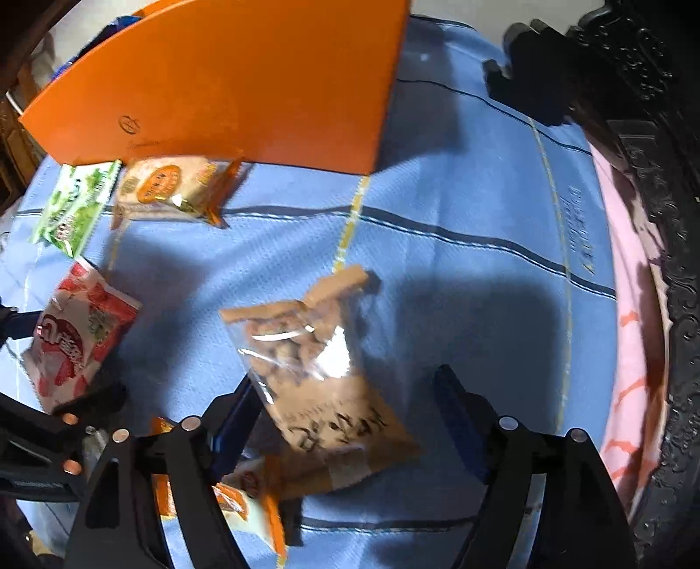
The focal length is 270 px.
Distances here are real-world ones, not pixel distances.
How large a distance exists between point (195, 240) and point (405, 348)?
12.1 cm

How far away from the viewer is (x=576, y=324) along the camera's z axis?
13.1 cm

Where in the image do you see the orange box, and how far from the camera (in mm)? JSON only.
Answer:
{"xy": [240, 86], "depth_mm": 82}

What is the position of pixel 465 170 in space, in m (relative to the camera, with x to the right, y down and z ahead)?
(0.073, -0.082, 0.148)

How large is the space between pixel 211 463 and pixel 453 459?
0.107 metres

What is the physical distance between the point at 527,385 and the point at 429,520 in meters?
0.089

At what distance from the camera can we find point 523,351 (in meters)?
0.124

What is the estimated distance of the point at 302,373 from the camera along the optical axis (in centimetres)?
9.2

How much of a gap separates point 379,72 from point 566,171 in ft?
0.691

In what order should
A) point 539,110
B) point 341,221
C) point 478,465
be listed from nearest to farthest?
point 478,465 → point 341,221 → point 539,110

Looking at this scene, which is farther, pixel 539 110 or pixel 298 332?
pixel 539 110

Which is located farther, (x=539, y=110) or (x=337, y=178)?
(x=539, y=110)

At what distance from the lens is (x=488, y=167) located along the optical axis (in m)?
0.152

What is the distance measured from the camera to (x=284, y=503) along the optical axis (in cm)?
9.7

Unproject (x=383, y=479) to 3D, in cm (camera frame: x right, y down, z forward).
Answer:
(1.5, 8.4, 10.4)

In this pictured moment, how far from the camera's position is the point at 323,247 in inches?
5.03

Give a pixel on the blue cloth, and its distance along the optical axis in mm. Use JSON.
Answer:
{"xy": [459, 198], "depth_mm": 142}

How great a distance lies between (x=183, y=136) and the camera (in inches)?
4.40

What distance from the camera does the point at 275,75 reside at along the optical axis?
78 millimetres
